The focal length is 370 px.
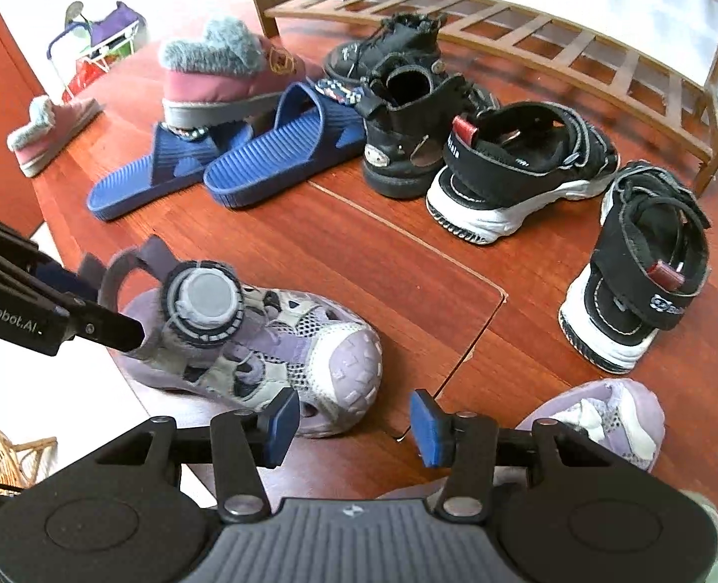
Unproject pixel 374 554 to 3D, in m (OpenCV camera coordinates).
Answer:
(0.002, 0.038, 0.044)

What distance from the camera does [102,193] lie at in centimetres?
36.3

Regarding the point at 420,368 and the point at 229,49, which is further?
the point at 229,49

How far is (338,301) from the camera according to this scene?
0.279 meters

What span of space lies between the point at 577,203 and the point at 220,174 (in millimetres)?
340

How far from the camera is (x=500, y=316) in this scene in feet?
0.846

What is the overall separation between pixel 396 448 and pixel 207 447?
17.1cm

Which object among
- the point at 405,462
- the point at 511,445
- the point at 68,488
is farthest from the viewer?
the point at 405,462

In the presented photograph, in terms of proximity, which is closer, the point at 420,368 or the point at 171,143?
the point at 420,368

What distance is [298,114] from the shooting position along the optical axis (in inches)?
14.08

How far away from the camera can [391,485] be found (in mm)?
215

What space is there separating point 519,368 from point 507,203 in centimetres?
11.8

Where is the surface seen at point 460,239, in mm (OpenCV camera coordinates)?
(81, -42, 290)

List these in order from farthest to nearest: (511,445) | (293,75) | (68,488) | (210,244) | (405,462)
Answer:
(293,75), (210,244), (405,462), (511,445), (68,488)

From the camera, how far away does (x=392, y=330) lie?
26.4cm

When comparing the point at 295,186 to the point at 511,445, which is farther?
the point at 295,186

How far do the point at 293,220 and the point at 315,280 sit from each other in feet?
0.214

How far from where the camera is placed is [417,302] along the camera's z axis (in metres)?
0.271

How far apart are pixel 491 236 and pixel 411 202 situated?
7.7cm

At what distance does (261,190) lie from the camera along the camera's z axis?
324 mm

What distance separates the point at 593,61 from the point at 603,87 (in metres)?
0.162

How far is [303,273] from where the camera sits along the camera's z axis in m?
0.294

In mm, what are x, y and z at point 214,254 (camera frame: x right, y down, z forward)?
(-130, -35, 317)
